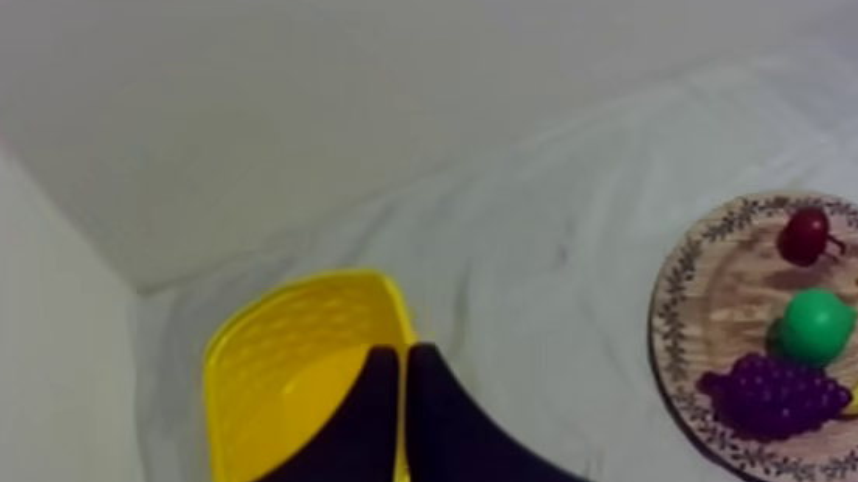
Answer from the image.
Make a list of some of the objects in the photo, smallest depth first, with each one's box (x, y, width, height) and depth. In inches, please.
- purple grape bunch: [698, 353, 154, 89]; 16.1 in
- green toy fruit: [779, 288, 77, 80]; 16.4 in
- red cherry: [777, 207, 69, 59]; 19.2 in

